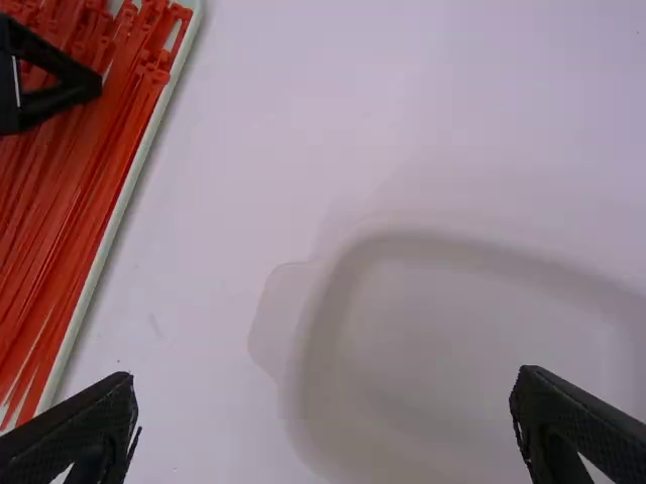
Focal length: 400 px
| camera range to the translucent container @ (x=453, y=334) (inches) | 9 |
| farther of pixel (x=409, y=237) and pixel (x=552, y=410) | pixel (x=409, y=237) |
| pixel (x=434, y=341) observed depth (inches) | 9 |
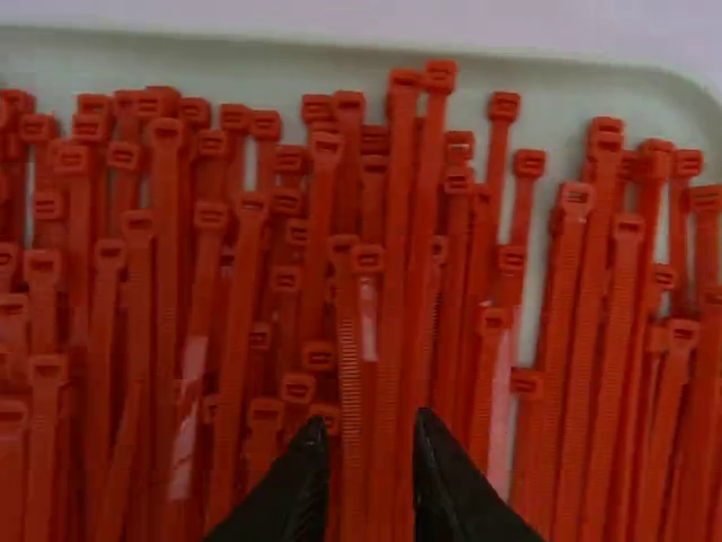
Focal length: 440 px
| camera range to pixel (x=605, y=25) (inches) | 6 |
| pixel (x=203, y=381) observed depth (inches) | 5 |
